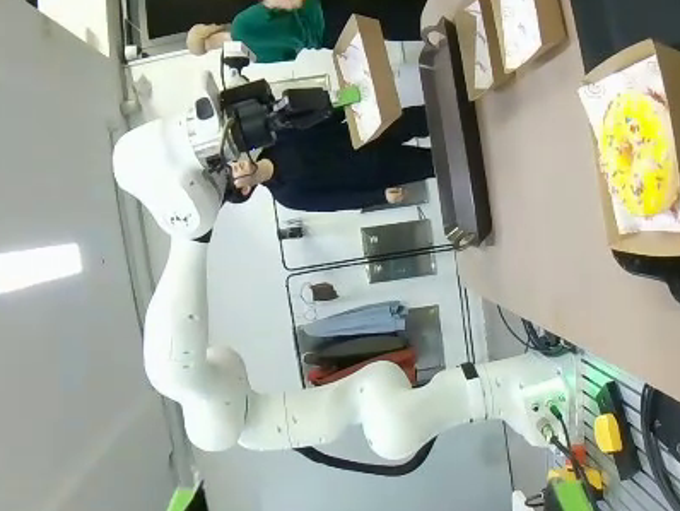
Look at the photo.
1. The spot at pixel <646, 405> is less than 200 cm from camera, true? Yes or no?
yes
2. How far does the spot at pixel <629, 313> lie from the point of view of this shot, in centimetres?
52.1 cm
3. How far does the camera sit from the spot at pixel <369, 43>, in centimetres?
74.4 cm
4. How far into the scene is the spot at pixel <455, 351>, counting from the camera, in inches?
176.1 in
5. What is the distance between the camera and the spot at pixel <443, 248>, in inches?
176.1 in
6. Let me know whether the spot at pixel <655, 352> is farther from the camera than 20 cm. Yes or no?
yes
